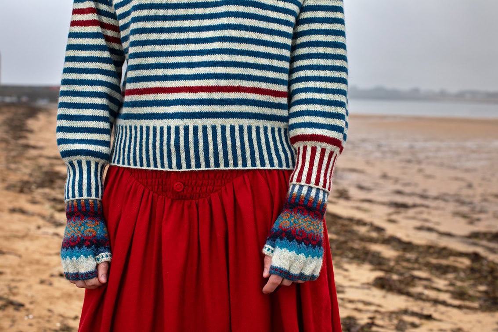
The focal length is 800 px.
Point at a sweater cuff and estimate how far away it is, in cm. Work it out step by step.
Position in the image: (315, 167)
Edge pixels: (290, 183), (341, 149)
Apparent size = sqrt((341 - 290)^2 + (183 - 149)^2) = 61 px
True size: about 12.1 cm
Depth = focal length * true size / apparent size = 800 * 12.1 / 61 = 158.7 cm
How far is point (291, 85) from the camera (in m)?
1.664
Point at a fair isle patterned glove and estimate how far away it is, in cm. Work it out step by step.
Position in the image: (298, 235)
Edge pixels: (289, 279), (308, 186)
Apparent size = sqrt((308 - 289)^2 + (279 - 186)^2) = 95 px
True size: about 18.4 cm
Depth = focal length * true size / apparent size = 800 * 18.4 / 95 = 154.9 cm
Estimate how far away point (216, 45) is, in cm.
158.9
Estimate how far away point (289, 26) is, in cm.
164.2
